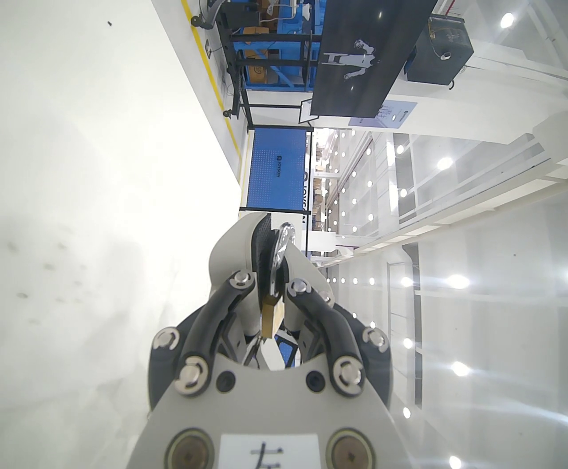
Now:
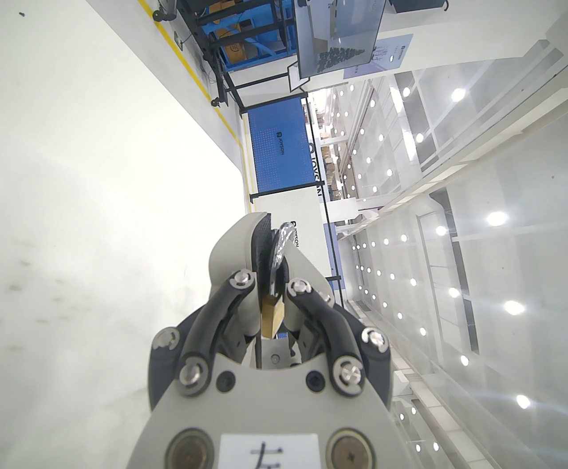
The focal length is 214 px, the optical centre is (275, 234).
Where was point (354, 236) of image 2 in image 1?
[326, 268]
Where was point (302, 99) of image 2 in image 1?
[308, 132]
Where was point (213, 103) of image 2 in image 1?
[225, 113]
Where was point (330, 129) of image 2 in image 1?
[326, 164]
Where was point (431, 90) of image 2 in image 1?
[421, 154]
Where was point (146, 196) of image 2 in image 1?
[164, 202]
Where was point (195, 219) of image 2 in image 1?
[196, 228]
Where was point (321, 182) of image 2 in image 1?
[308, 211]
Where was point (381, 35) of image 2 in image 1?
[390, 97]
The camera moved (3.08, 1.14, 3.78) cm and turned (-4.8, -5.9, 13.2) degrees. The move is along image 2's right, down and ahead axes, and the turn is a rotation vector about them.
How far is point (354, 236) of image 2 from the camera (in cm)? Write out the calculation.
Same point in image 1: (326, 268)
Lens distortion: small
With the camera's turn undone = (326, 268) rotated by (4.8, 5.9, -13.2) degrees = (354, 235)
Parallax in y = 235 - 236 = -1 px, too small to triangulate
Depth by eye ≈ 676.3 cm
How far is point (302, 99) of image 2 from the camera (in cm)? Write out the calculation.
Same point in image 1: (308, 132)
Lens distortion: small
With the camera's turn undone = (308, 132) rotated by (4.8, 5.9, -13.2) degrees = (305, 99)
Parallax in x = 305 - 302 = 3 px, too small to triangulate
Depth by eye ≈ 333.6 cm
